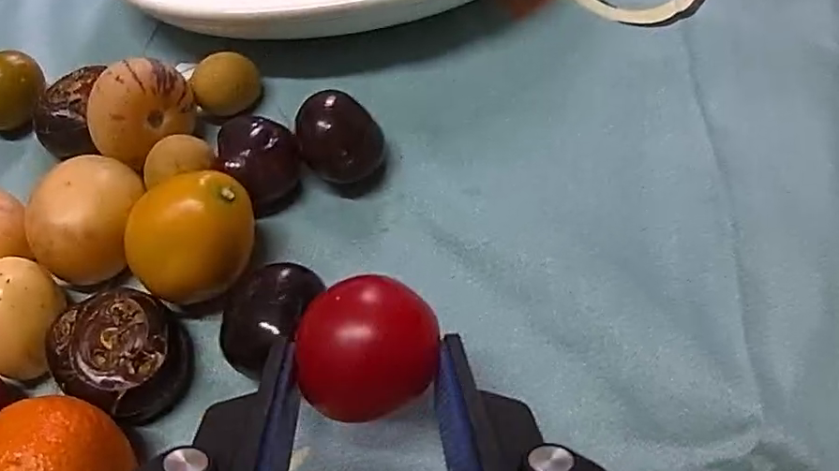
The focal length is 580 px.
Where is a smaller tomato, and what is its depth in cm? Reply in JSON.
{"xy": [369, 338], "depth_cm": 11.0}
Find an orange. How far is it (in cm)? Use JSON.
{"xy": [62, 448], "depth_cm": 11.4}
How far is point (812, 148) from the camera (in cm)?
16.9
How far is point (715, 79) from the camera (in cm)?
19.7
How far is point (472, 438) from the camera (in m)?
0.08
